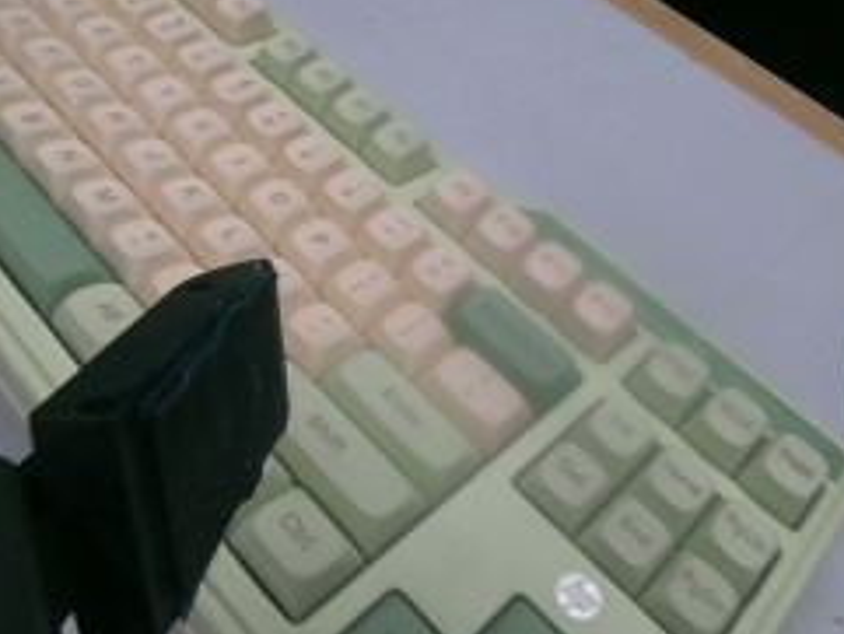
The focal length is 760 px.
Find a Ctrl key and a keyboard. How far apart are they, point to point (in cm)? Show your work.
Ctrl key: pixel (295, 551), depth ≈ 15.1 cm
Keyboard: pixel (541, 520), depth ≈ 17.6 cm
Gap across the image ≈ 5.0 cm
Depth gap = 17.6 - 15.1 = 2.5 cm
Distance = sqrt(gap across the image^2 + depth gap^2) = sqrt(5.0^2 + 2.5^2) = 5.6 cm
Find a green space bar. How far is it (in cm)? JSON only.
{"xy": [50, 264], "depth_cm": 18.1}
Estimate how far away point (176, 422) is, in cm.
6.9
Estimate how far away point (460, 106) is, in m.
0.339
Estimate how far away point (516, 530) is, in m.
0.173
